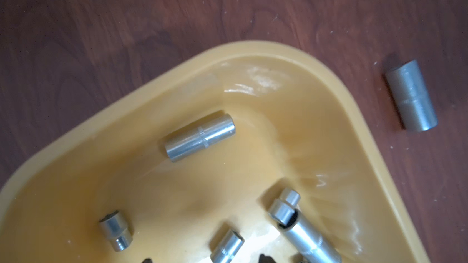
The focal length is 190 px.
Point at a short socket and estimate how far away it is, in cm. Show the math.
Position in the image: (112, 223)
Opposite edges: (107, 214), (126, 248)
Apparent size = √((126 − 107)² + (248 − 214)²) = 39 px
Real size ≈ 2.5 cm
Depth = focal length × real size ÷ apparent size = 190 × 2.5 ÷ 39 = 12.2 cm
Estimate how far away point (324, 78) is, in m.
0.080
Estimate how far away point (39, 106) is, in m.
0.132
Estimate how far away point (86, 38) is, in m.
0.132
